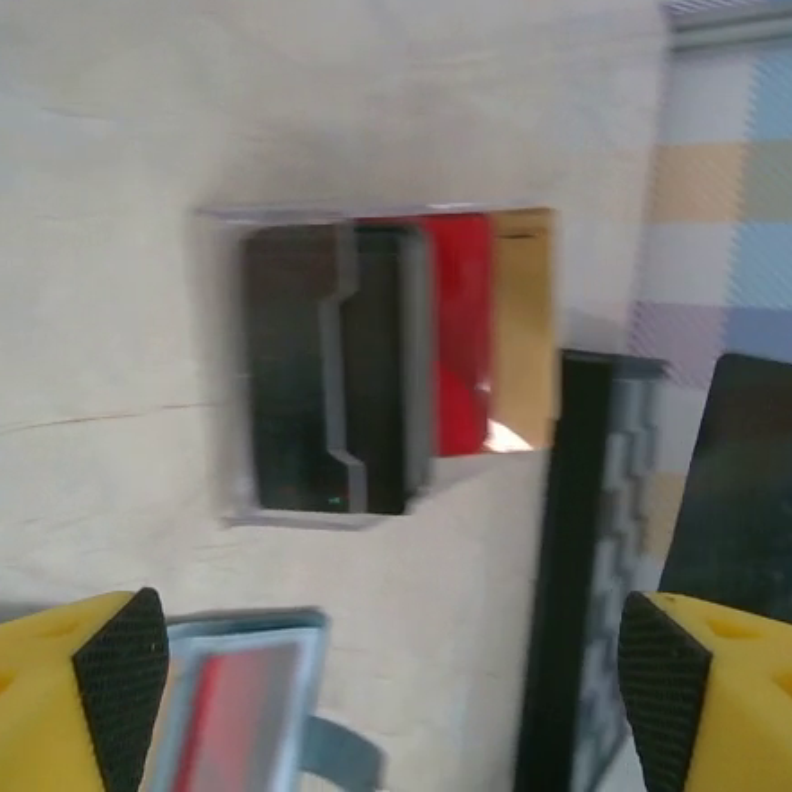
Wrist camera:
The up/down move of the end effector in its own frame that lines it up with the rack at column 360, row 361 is 0.9 inches down.
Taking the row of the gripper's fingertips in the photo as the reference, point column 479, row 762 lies below it.
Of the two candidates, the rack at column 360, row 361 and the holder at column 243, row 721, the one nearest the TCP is the rack.
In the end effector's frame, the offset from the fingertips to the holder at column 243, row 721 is 2.0 inches left, 5.8 inches down and 3.9 inches forward.
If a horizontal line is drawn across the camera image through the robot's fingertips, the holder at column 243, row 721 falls below it.
